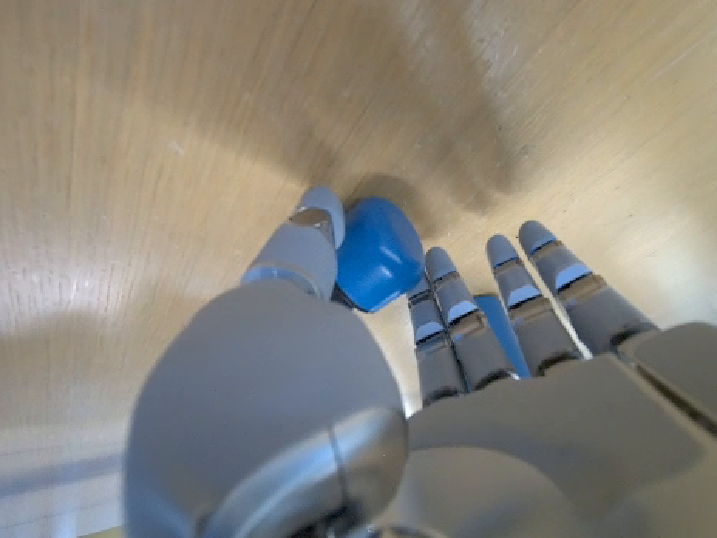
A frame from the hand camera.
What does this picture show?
A grey robotic hand is reaching down to a smooth blue object on a light wooden surface.
How far away from the viewer does pixel column 172, row 61 sit in cm?
10.7
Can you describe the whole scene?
A grey robotic hand with jointed fingers extends over a pale wood-grain surface. A rounded, glossy blue object sits between the thumb and the nearest fingers, and a bit of something blue shows through a gap between other fingers. Soft shadows and bright reflections fall across the wood.
Is the point at column 377, row 252 less than 6.3 cm from the camera?
no
Say how much deeper pixel column 706, row 280 sits than pixel column 91, row 206. Give it in cm.
26.7
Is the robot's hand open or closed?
It is partly open, with the thumb and fingers on either side of an object.
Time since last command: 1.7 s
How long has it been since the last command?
It has been 1.7 s since the last command.
Check which of pixel column 399, row 359 and pixel column 422, row 180 is farther from the camera.
pixel column 399, row 359
